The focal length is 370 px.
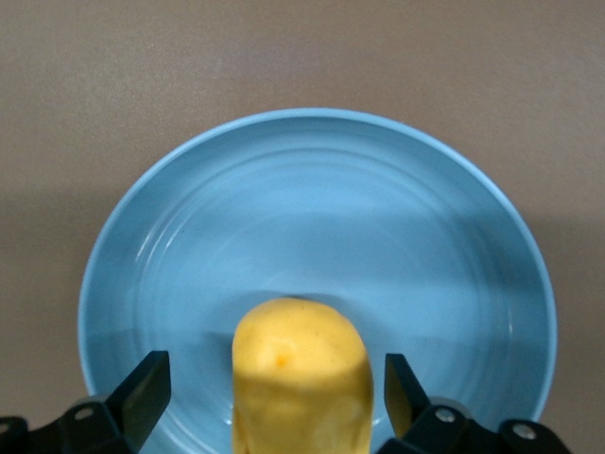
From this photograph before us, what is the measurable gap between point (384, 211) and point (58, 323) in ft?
0.560

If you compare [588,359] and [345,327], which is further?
[588,359]

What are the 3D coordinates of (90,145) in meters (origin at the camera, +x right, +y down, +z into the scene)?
(-0.098, -0.038, 0.166)

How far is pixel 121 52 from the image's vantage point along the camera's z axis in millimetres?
158

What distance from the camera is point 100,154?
0.548 feet

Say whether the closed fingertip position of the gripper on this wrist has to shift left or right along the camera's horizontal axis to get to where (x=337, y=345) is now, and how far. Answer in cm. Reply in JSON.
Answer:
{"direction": "right", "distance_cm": 2.3}

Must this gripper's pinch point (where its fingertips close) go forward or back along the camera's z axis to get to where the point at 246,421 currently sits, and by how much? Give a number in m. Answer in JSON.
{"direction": "back", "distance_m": 0.027}

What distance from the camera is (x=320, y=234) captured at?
0.535 feet

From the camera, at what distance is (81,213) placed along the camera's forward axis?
17.2 cm

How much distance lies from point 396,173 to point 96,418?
0.133 metres

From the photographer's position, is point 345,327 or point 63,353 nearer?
point 345,327

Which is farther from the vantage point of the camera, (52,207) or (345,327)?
(52,207)

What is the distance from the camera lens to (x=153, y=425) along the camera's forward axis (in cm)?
13.3

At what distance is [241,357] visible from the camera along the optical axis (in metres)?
0.142

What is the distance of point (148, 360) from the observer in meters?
0.137

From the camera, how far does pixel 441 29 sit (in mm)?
150

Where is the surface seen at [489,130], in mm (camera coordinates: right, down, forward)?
(79, -42, 156)

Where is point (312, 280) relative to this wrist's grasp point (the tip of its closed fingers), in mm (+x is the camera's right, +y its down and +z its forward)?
(14, -36, 3)

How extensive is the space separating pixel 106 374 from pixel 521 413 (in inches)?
7.17

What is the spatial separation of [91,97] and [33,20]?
39 mm

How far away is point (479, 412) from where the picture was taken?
0.165 m

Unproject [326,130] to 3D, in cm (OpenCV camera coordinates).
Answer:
(0.9, -3.8, 14.4)

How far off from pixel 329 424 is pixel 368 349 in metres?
0.046

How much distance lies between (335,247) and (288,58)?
0.275 ft

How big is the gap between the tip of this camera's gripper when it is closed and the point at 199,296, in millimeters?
48
